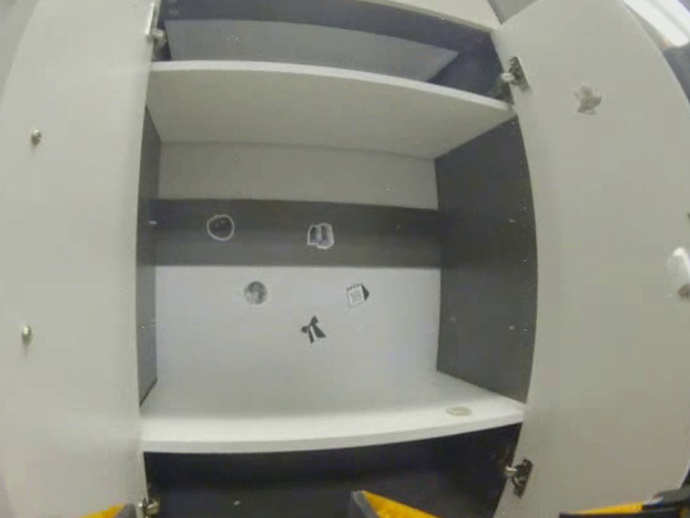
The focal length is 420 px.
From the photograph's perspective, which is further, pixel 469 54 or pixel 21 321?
pixel 469 54

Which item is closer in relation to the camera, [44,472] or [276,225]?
[44,472]

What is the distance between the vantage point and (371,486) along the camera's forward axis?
59.0 centimetres

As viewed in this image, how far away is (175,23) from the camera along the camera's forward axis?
1.622 ft

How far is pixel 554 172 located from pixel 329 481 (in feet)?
2.071

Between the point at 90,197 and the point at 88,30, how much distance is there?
12.9cm

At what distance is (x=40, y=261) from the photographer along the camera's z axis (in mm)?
149

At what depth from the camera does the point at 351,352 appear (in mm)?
668

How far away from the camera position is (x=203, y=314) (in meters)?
0.598

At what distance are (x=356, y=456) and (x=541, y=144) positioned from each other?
63.0 cm

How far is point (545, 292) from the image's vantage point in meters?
0.482

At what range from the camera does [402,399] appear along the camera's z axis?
535 mm

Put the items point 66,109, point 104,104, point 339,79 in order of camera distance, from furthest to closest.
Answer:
point 339,79
point 104,104
point 66,109

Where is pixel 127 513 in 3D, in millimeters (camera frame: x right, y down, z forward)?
(-75, 109, 110)

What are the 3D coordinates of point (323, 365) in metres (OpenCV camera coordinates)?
(-0.031, 0.197, 0.651)

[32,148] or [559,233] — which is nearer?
[32,148]

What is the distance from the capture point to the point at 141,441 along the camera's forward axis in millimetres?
327

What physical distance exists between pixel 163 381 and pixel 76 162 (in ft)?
1.589

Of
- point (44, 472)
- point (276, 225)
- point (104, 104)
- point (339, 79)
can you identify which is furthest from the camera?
point (276, 225)

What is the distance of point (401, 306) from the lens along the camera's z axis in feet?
2.309

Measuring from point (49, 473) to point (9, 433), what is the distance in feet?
0.158

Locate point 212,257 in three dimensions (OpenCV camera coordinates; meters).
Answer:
(-0.202, -0.004, 0.607)

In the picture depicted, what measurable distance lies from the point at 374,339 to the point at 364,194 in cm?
27.8
